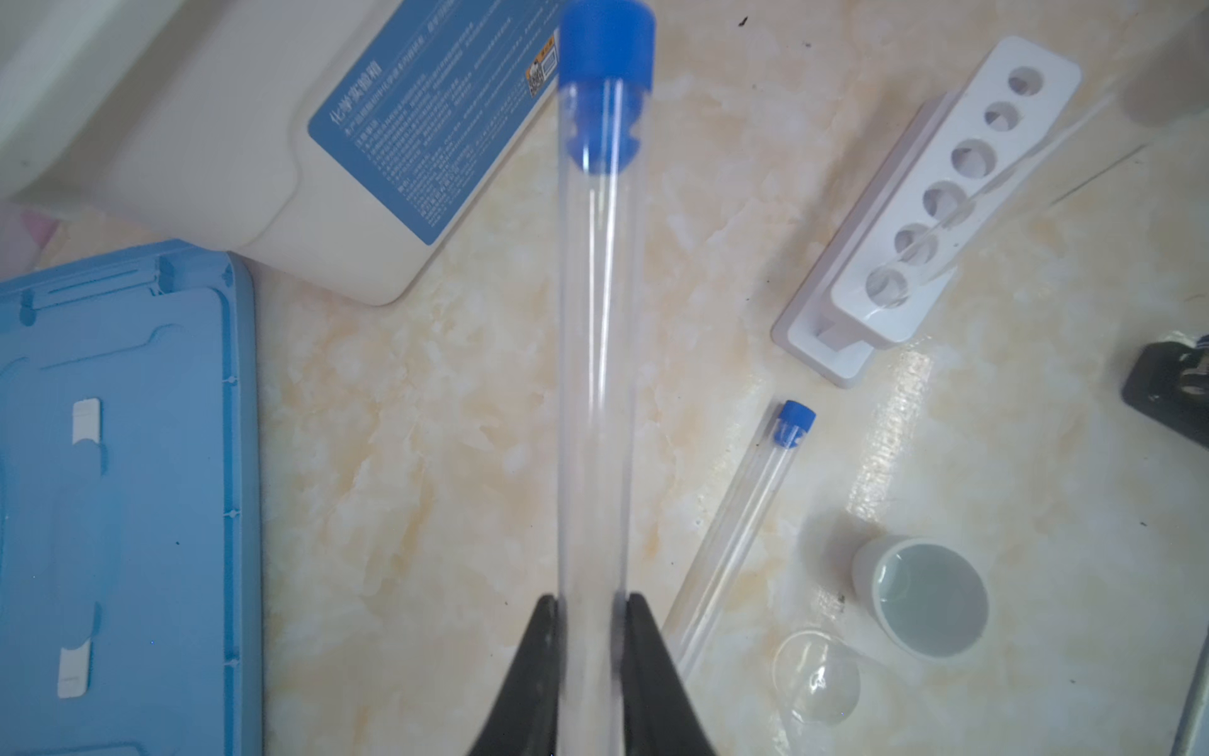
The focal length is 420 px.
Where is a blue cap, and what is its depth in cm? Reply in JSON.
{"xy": [606, 33], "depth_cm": 6.0}
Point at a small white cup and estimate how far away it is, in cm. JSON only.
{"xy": [917, 584], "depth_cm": 18.8}
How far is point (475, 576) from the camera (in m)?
0.23
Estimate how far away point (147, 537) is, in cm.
25.6
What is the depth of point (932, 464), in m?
0.21
